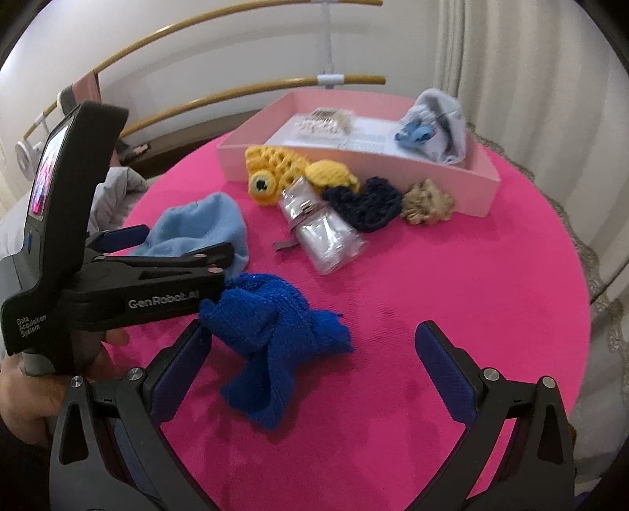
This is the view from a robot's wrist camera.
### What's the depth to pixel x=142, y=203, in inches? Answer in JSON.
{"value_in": 10.5}

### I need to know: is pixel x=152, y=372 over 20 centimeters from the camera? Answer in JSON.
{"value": false}

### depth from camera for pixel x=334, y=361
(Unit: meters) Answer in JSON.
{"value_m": 0.134}

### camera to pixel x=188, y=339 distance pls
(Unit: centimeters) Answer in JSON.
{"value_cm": 8.9}

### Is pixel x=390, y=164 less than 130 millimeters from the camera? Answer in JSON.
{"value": false}

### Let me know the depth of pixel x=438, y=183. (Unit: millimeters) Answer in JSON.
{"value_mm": 189}

